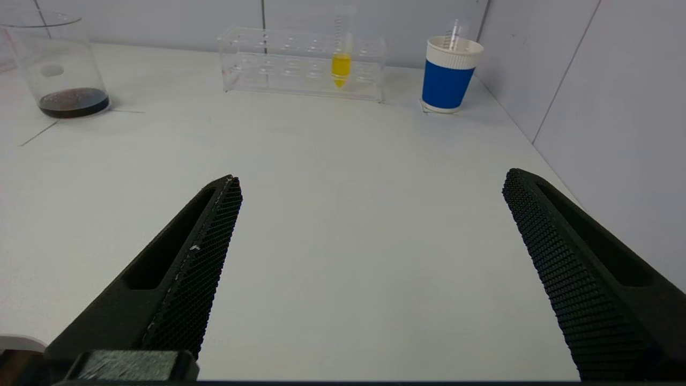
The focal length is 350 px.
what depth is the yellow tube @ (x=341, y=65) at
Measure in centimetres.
50.1 centimetres.
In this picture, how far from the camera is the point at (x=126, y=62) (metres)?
0.577 metres.
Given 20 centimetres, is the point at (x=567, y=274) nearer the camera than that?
Yes.
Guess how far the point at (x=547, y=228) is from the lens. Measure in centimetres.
9.9 centimetres.
